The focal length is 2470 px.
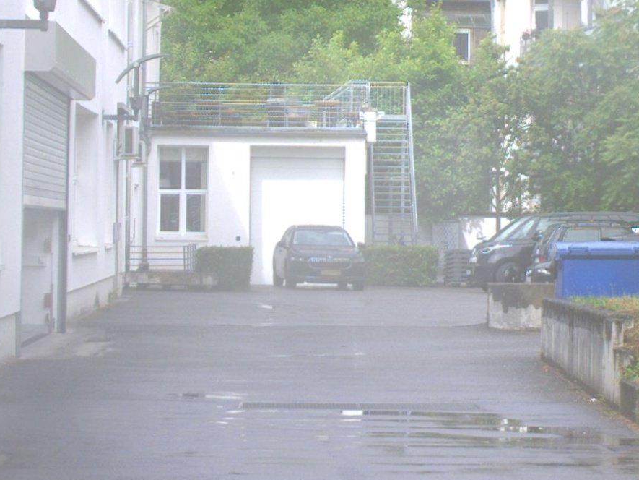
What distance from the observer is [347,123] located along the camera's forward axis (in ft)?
246

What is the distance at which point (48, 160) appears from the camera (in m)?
27.9

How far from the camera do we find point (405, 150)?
244 feet

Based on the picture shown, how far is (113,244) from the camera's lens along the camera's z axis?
38540mm

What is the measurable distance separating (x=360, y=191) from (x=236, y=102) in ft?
20.0

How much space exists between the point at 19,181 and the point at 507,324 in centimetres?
1070

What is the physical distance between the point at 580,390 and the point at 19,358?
19.6 feet

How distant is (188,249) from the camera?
63.6 m

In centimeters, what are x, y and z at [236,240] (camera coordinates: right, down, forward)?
(-180, 0, 5371)

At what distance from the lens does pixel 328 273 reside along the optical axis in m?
56.6

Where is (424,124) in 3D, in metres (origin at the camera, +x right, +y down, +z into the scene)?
(3.06, -3.33, 72.04)

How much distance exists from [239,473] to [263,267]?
3911 cm

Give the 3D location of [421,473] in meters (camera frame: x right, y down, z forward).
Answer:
(0.60, 1.38, 14.69)

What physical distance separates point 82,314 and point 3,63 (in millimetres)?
11974

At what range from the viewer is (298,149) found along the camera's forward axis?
64.2m

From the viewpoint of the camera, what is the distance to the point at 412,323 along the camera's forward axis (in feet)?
113

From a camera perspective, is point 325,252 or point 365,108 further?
point 365,108

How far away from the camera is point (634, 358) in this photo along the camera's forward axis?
71.0 feet

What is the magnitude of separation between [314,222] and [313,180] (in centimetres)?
109
